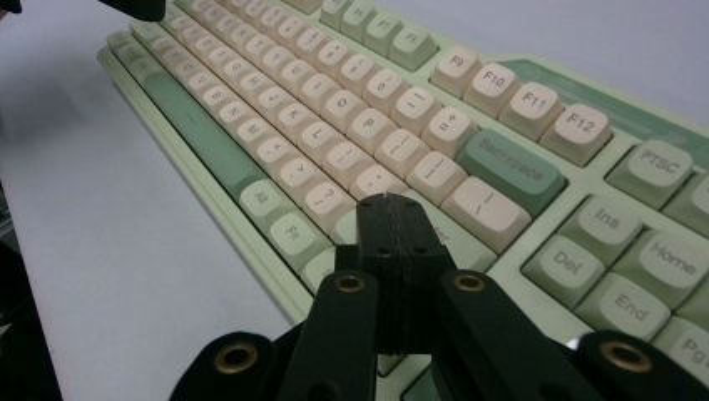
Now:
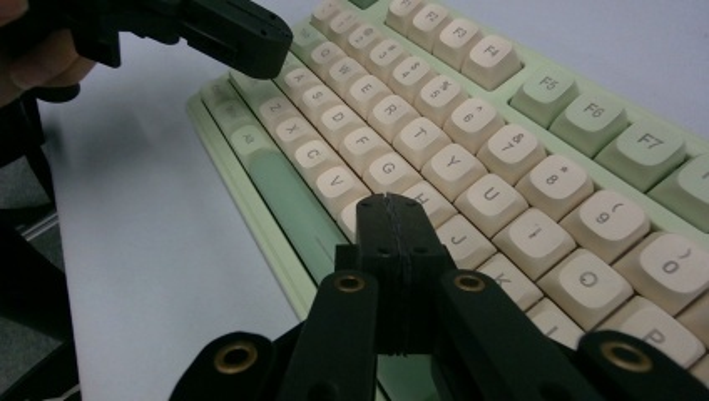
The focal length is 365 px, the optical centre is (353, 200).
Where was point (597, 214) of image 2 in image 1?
[350, 68]
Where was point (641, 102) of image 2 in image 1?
[424, 22]
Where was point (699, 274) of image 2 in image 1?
[393, 86]
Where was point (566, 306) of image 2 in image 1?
[331, 121]
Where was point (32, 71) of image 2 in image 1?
out of view
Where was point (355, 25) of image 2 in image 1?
out of view
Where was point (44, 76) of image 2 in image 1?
out of view
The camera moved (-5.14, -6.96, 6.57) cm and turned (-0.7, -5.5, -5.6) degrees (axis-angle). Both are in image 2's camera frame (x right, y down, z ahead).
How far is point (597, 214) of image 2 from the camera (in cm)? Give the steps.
Match in image 1: (350, 68)
Lens distortion: small
Corrected for the turn = (350, 68) rotated by (0.7, 5.5, 5.6) degrees = (398, 64)
Parallax in x = 398 - 597 = -199 px
Pixels from centre = 398 - 353 = 45 px
Depth = (focal length * move right - pixels from centre * move ahead) / parallax = (365 * (-5.14) - 45 * 6.57) / (-199) = (-1876.1 - 295.65) / (-199) = -2171.75 / (-199) = 10.9 cm
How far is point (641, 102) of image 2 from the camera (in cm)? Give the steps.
Match in image 1: (424, 22)
Lens distortion: small
Corrected for the turn = (424, 22) rotated by (0.7, 5.5, 5.6) degrees = (480, 21)
Parallax in x = 480 - 641 = -161 px
Pixels from centre = 480 - 353 = 127 px
Depth = (focal length * move right - pixels from centre * move ahead) / parallax = (365 * (-5.14) - 127 * 6.57) / (-161) = (-1876.1 - 834.39) / (-161) = -2710.49 / (-161) = 16.8 cm
